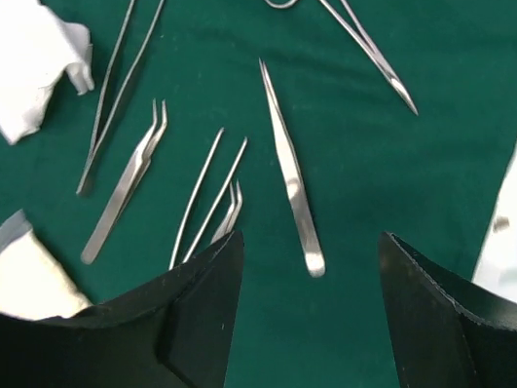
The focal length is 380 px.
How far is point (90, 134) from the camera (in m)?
0.249
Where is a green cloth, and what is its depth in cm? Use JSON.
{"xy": [460, 24], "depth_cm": 21.6}
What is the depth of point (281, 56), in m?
0.230
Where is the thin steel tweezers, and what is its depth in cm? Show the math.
Pixel: (140, 161)
Edges: (90, 263), (165, 103)
Apparent size = √((165 − 90)² + (263 − 103)²) = 177 px
True size ≈ 11.8 cm
Distance = focal length × true size / apparent size = 380 × 11.8 / 177 = 25.3 cm
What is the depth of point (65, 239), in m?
0.255
